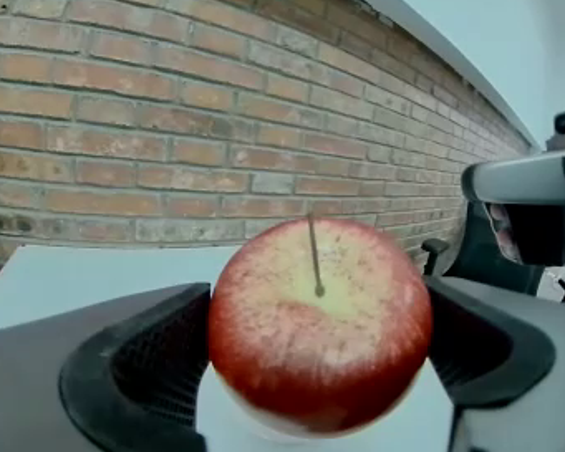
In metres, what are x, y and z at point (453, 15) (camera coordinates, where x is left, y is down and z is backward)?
(-0.510, -0.624, -0.473)

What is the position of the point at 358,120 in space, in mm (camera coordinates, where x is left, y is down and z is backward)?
(-210, -293, -628)

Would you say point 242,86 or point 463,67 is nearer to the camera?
point 242,86

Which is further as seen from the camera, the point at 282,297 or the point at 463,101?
the point at 463,101

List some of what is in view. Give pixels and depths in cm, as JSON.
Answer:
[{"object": "round apple", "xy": [318, 320], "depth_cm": 6.5}]

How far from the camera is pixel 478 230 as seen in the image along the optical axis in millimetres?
1043

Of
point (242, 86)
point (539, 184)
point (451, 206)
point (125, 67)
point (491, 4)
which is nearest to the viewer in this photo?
point (539, 184)

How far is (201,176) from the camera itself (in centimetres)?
50.8

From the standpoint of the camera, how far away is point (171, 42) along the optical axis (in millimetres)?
369

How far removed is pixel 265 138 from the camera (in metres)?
0.54

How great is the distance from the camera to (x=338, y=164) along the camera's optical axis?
2.160 ft

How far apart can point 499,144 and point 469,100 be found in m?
0.70

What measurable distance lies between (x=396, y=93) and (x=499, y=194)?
2.346ft

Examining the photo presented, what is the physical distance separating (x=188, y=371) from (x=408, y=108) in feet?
2.91

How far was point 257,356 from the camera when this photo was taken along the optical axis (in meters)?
0.06

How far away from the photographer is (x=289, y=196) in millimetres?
625

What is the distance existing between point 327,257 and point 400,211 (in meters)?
0.92

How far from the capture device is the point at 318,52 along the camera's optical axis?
0.50 meters
